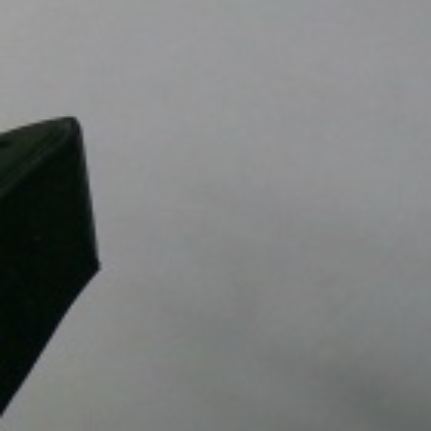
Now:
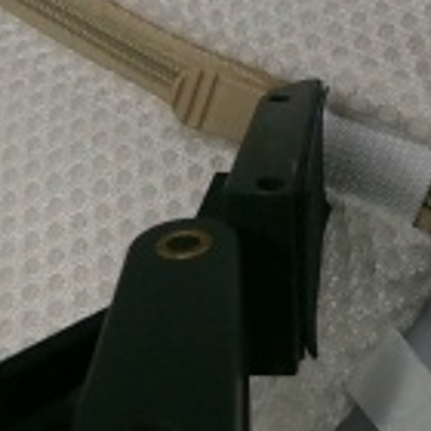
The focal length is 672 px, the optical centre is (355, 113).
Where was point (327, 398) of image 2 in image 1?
out of view
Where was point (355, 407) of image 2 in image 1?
out of view
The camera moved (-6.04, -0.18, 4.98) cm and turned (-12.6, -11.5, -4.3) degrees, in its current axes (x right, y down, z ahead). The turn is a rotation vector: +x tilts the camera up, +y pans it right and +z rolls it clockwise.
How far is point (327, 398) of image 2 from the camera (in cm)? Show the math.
Same point in image 1: out of view, so can't triangulate
Depth by eye ≈ 9.3 cm
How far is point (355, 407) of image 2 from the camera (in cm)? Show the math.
Same point in image 1: out of view, so can't triangulate
Depth by eye ≈ 9.6 cm
